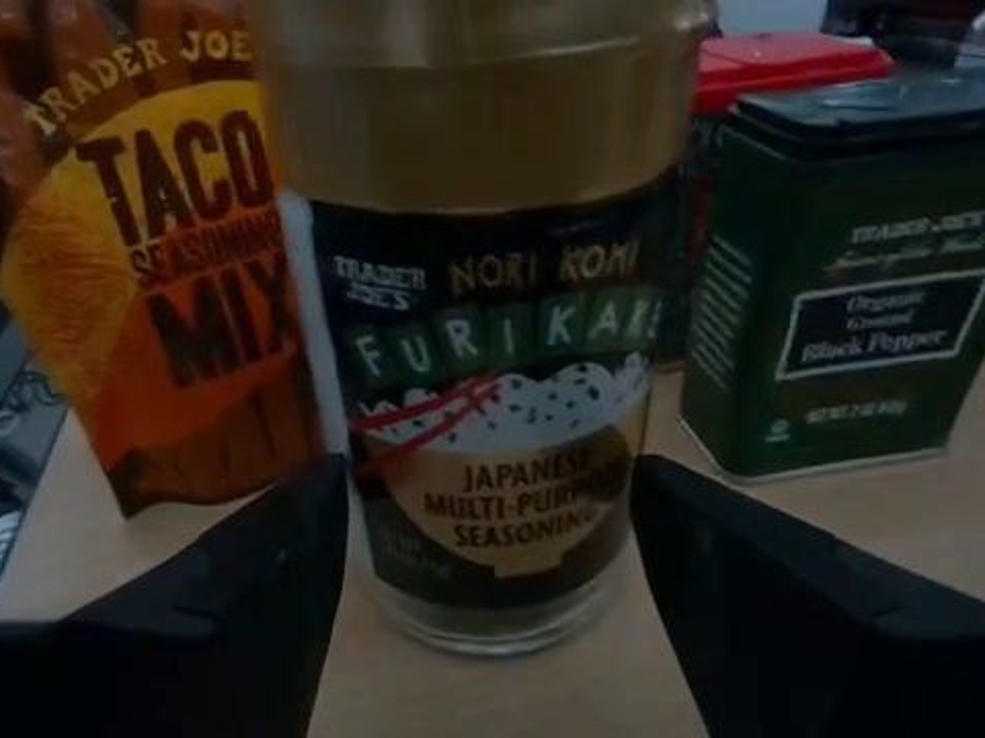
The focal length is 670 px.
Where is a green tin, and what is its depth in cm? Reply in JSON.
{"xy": [860, 290], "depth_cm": 13.1}
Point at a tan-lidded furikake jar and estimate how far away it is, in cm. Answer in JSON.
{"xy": [491, 388], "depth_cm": 8.7}
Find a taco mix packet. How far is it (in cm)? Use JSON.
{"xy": [173, 267], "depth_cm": 13.5}
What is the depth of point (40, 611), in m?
0.141
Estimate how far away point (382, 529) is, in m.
0.109
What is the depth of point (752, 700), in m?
0.075
